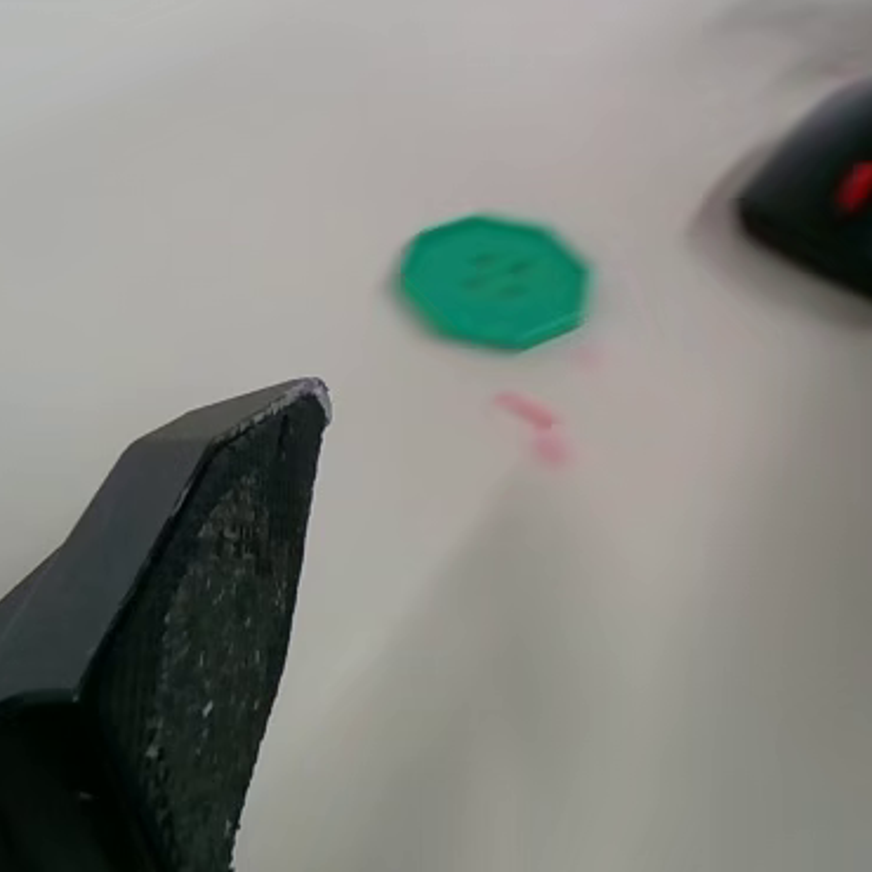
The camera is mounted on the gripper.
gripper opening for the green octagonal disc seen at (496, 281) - 4.7 cm
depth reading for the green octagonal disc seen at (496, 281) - 23.3 cm
